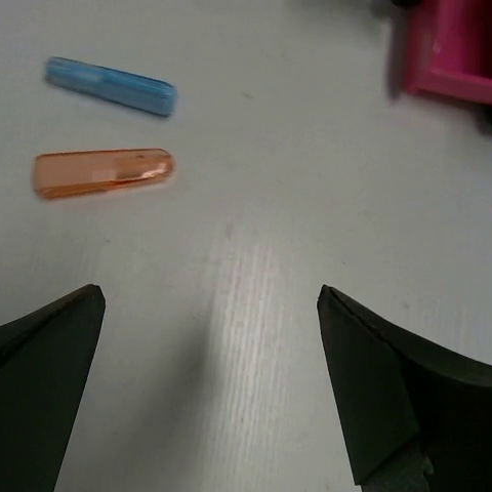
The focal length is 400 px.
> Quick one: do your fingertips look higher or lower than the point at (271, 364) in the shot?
Higher.
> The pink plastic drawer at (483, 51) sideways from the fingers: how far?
21.8 cm right.
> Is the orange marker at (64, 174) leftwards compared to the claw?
Yes.
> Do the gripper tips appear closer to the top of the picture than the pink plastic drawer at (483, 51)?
No.
